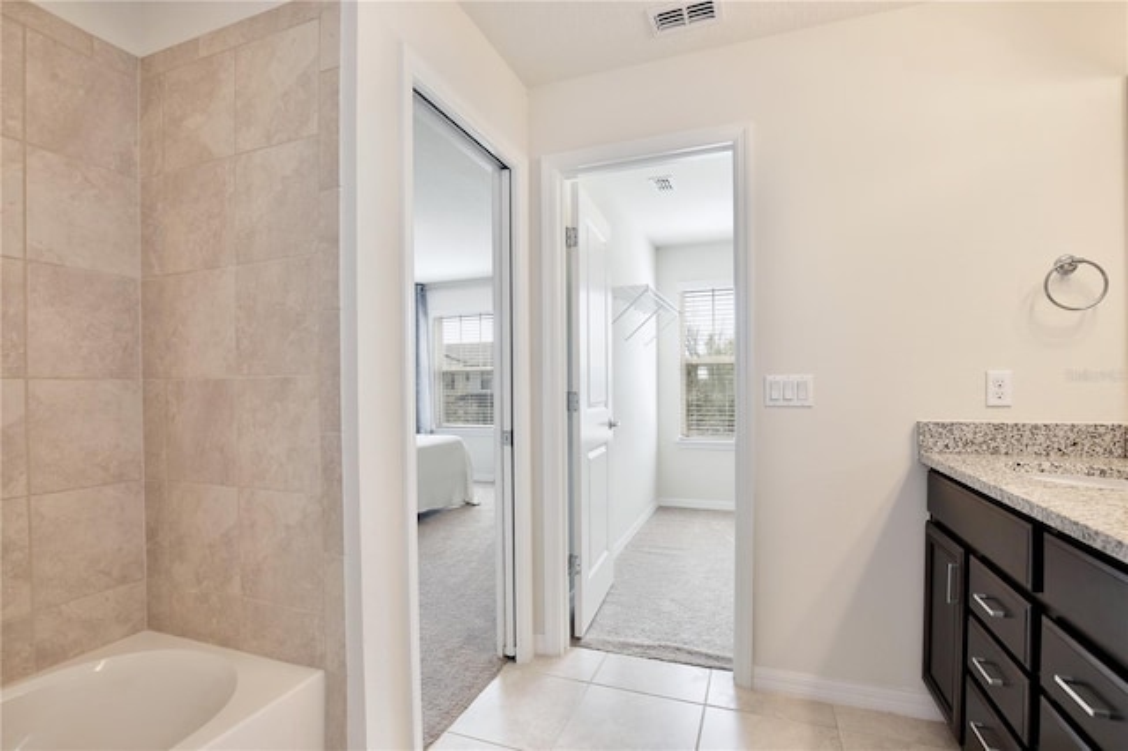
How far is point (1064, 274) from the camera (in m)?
1.675
